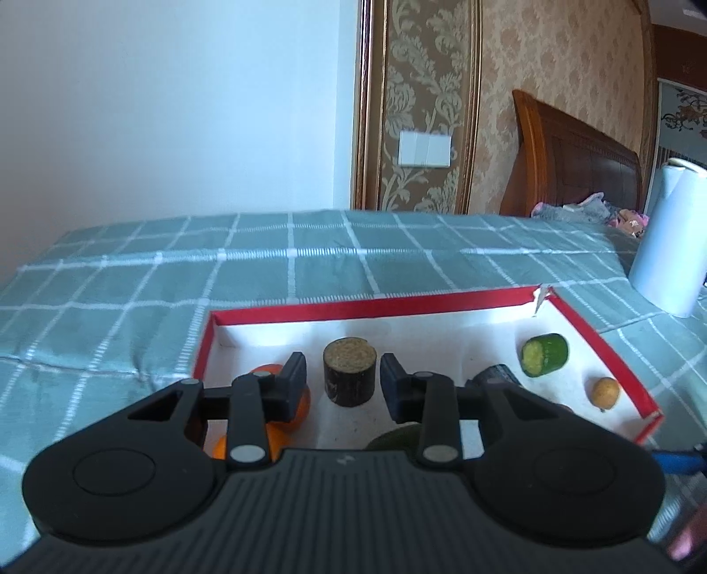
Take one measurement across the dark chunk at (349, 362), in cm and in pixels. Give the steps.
True size ≈ 4.7 cm
Edges: (349, 337), (349, 407)
Apparent size = 407 − 337 = 70 px
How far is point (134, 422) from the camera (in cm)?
6.3
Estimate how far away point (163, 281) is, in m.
0.34
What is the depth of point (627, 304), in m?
0.34
